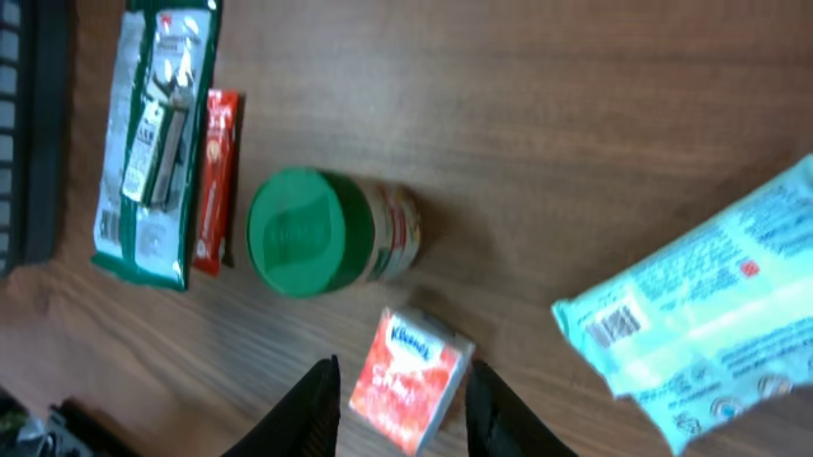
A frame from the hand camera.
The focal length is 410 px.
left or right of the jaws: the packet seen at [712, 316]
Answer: right
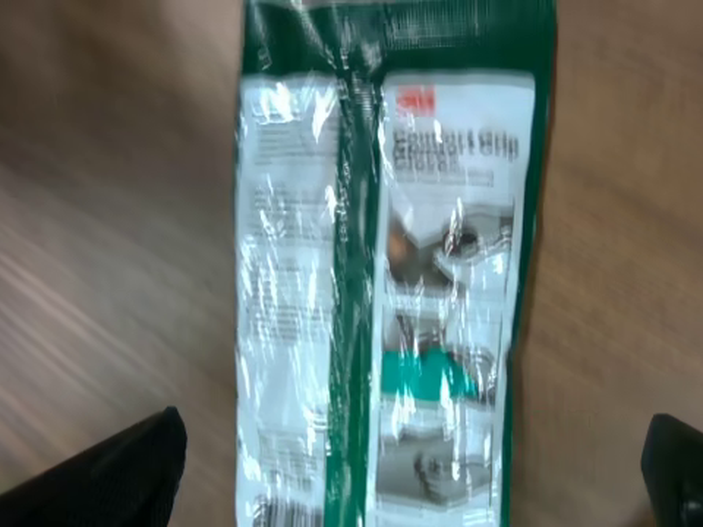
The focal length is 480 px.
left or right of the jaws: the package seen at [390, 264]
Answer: left
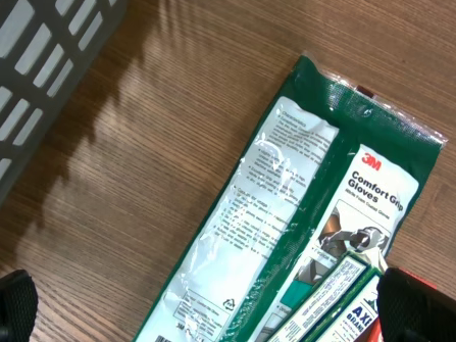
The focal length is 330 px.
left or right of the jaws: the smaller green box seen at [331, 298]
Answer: right
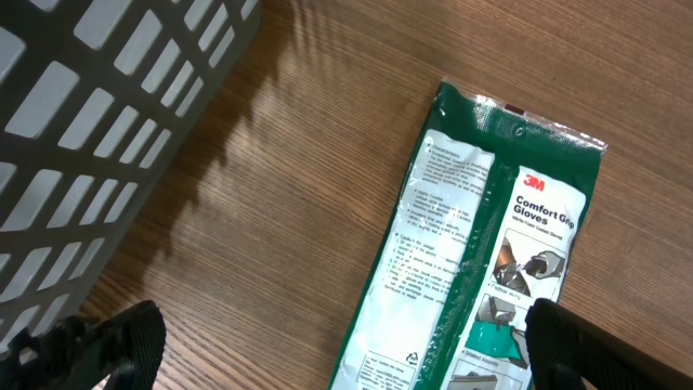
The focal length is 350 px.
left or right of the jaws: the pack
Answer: right
